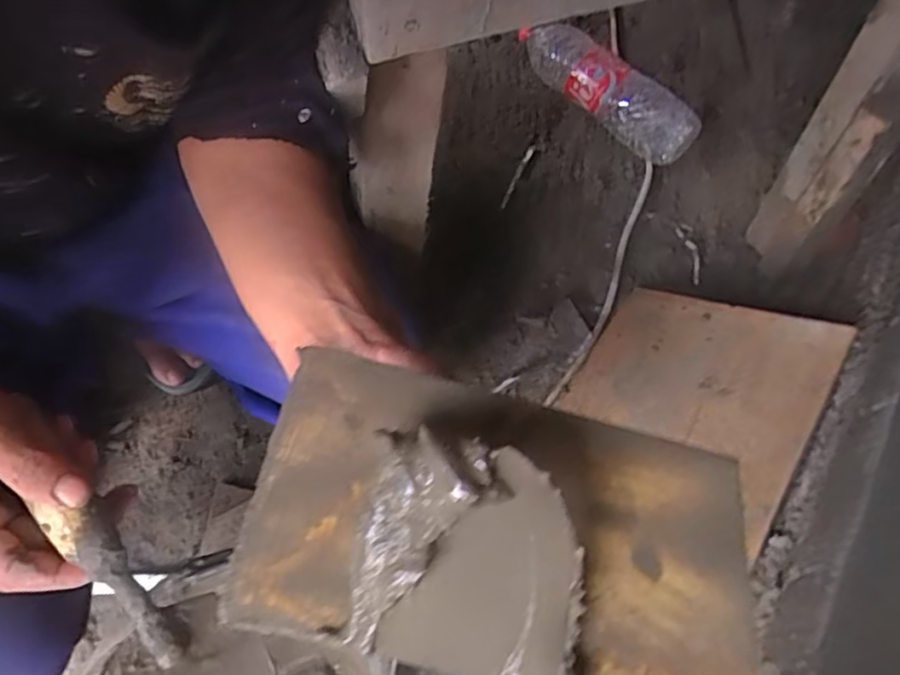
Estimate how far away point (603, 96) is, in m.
0.894
